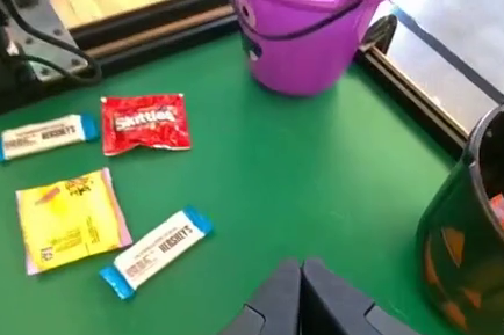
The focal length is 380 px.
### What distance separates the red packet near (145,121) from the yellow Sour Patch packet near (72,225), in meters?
0.126 meters

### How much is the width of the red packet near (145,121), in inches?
3.2 inches

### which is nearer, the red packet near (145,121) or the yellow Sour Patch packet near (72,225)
the yellow Sour Patch packet

